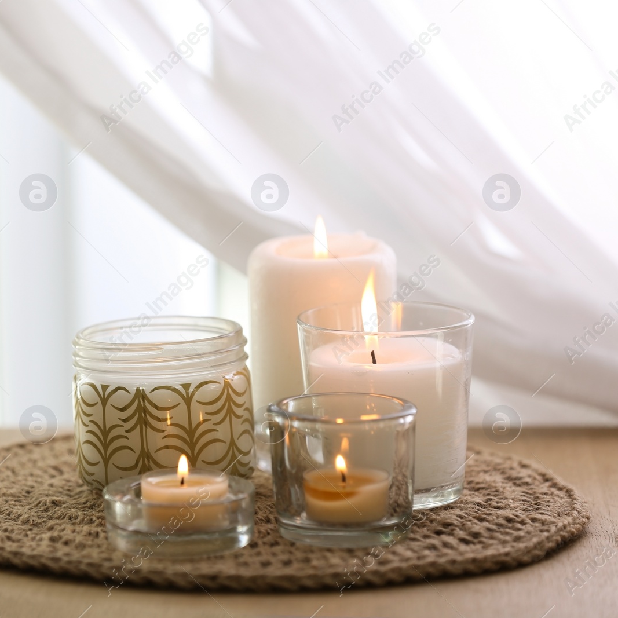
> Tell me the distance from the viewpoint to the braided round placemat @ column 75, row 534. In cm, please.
59.5 cm
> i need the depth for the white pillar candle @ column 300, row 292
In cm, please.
66.2 cm
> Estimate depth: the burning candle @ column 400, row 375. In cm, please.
60.6 cm
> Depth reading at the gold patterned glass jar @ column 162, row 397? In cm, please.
63.3 cm
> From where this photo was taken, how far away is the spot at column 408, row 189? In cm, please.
76.6 cm
